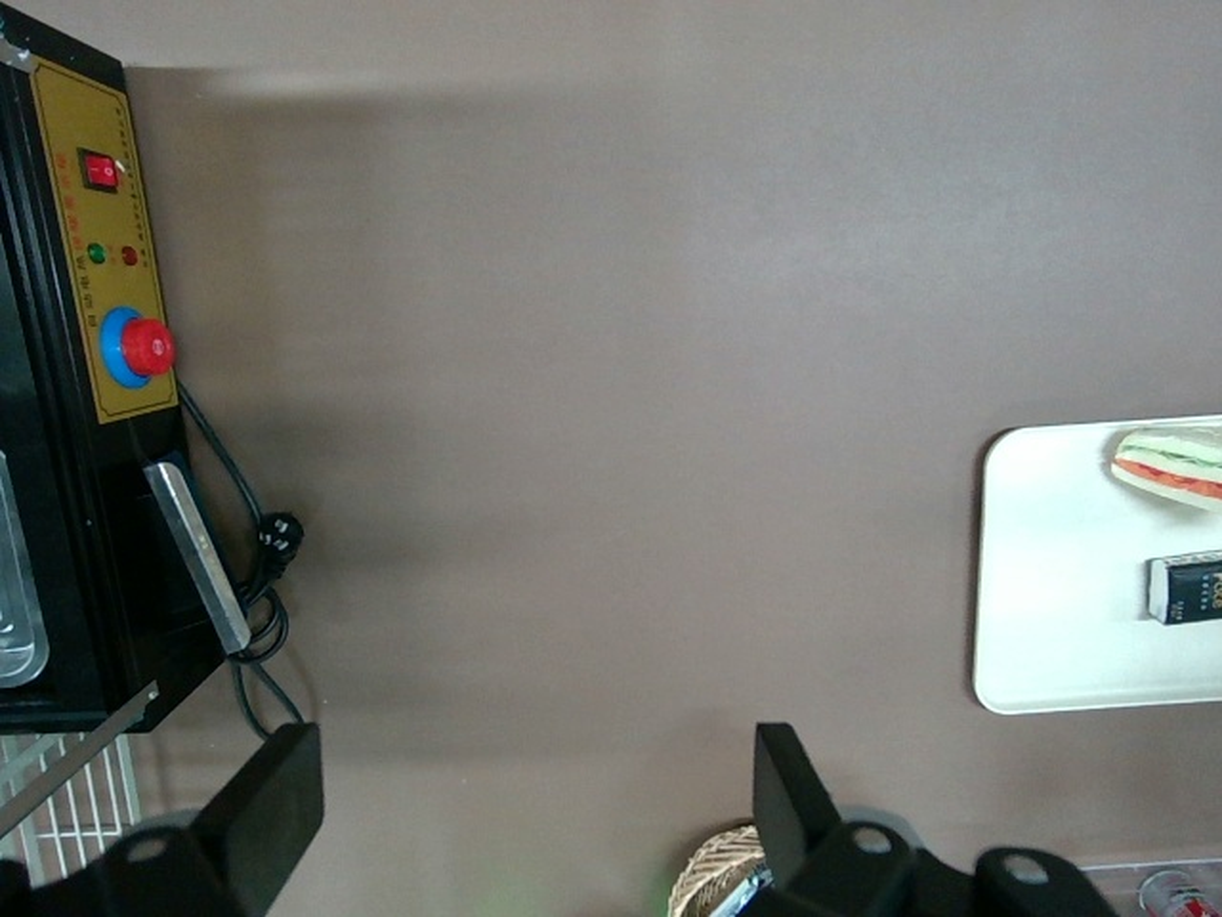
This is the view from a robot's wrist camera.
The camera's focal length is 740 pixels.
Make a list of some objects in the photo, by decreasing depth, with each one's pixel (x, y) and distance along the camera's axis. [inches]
1. white wire rack: [75, 824]; 26.1 in
2. wicker basket: [726, 860]; 25.6 in
3. white tray: [1064, 623]; 25.3 in
4. sandwich: [1179, 465]; 22.3 in

